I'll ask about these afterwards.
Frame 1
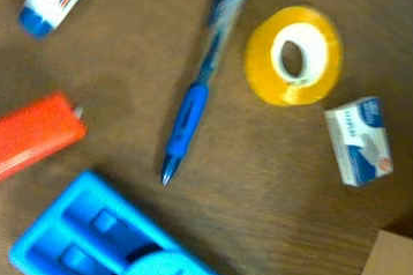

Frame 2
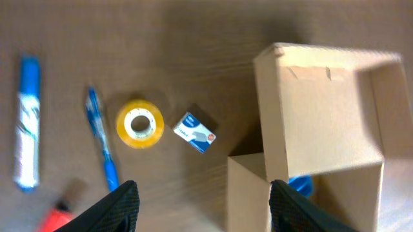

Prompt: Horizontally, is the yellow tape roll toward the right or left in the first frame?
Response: Right.

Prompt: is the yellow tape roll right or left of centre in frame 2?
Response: Left.

